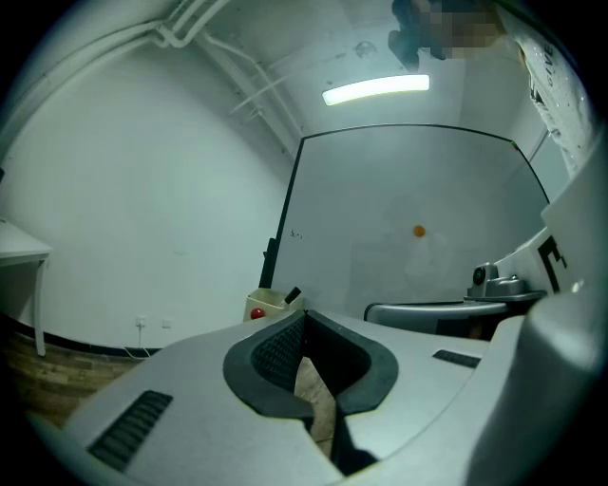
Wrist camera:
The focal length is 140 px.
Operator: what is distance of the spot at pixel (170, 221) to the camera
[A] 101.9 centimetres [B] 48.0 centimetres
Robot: [A] 101.9 centimetres
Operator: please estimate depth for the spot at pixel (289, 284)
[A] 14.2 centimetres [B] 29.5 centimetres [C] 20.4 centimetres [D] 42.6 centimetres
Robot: [D] 42.6 centimetres
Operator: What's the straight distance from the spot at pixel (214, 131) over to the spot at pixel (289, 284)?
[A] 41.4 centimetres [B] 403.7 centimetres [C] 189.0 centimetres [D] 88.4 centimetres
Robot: [C] 189.0 centimetres
